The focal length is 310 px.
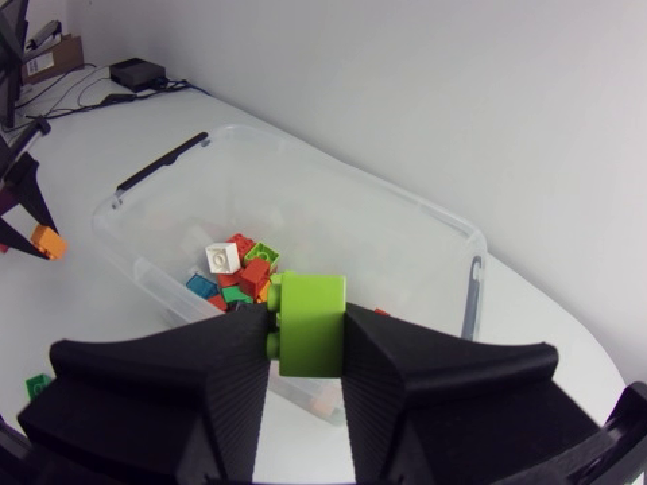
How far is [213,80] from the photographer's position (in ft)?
2.353

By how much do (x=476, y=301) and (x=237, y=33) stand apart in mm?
727

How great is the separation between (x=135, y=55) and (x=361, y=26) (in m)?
1.011

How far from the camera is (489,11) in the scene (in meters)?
0.302

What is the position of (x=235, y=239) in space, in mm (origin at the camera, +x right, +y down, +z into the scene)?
(-108, -4, 364)

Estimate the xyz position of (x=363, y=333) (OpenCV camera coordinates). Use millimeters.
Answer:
(9, 21, 68)

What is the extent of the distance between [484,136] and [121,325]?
58.1 cm

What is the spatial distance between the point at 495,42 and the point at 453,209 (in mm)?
308

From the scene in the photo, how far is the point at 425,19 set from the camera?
36.8 cm

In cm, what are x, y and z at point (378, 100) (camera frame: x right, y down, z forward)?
(10.0, -25.4, 50.3)

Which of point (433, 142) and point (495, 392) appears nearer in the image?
point (495, 392)

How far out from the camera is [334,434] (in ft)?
0.898

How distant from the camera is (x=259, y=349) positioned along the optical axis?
3.17 inches

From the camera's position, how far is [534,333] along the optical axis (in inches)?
15.93

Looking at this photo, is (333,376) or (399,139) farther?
(399,139)

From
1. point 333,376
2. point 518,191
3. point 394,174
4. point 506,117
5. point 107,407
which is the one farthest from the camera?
point 394,174

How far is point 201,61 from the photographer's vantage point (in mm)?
702

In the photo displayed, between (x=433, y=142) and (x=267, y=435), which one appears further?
(x=433, y=142)

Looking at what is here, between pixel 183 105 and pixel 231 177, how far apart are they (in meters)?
0.526

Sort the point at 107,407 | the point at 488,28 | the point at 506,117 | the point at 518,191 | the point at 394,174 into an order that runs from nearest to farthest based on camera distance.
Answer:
the point at 107,407
the point at 488,28
the point at 506,117
the point at 518,191
the point at 394,174

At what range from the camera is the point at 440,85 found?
42.2cm

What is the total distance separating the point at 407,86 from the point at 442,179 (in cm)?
17.5

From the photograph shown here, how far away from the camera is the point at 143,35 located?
79.2 centimetres
